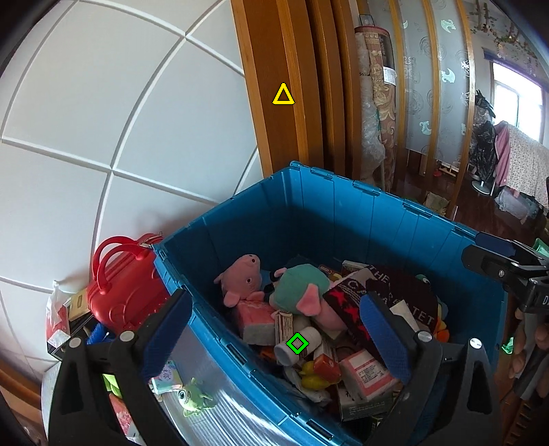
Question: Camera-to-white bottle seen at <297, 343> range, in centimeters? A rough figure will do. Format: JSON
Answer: {"answer_cm": 30}

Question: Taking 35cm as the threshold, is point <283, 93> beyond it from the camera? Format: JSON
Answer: {"answer": true}

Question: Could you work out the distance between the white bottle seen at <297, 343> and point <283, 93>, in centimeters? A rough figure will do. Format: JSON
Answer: {"answer_cm": 62}

